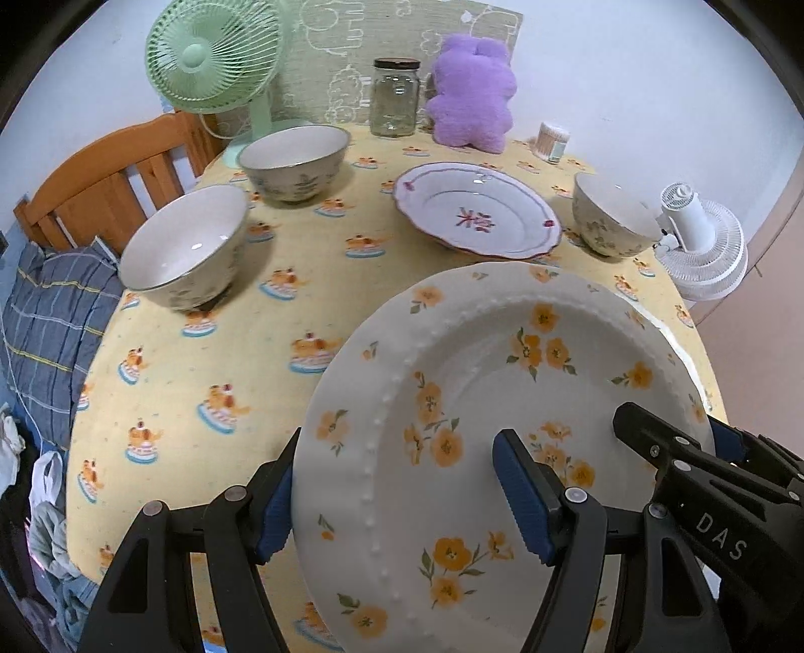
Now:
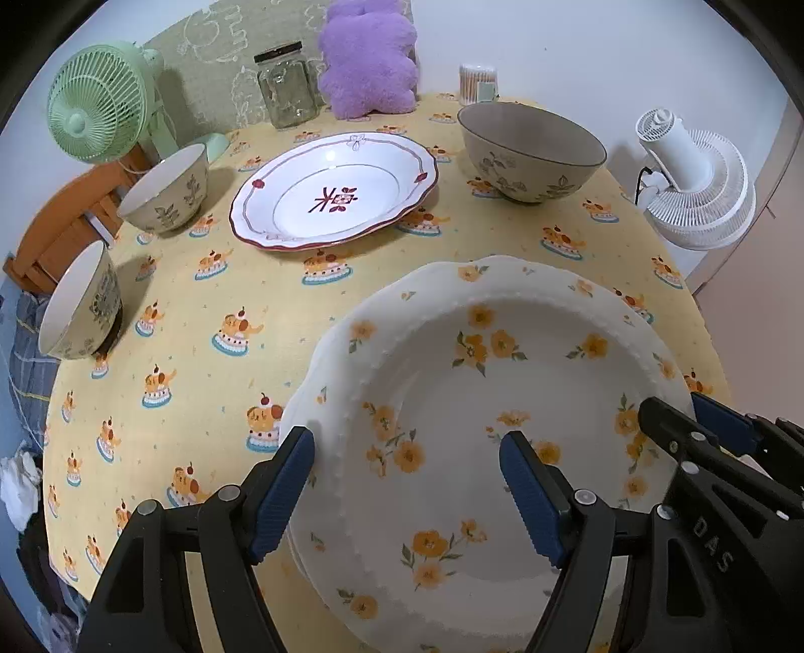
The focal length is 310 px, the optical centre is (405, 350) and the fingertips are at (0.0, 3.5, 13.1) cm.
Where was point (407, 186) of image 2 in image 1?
[536, 227]
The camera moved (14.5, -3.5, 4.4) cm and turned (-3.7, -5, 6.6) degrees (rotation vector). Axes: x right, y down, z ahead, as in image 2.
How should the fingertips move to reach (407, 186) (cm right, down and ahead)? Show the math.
Same point in image 1: (536, 227)
Lens distortion: too large to triangulate
Depth by eye ~ 22.3 cm
Right of the camera ~ 0.1 cm
Down from the camera ~ -13.1 cm
From the fingertips = (right, down, depth) - fingertips = (0.1, -13.1, 22.3) - (0.0, 3.5, 13.1) = (0.1, -16.6, 9.2) cm
Would closing now pinch that exact spot? no
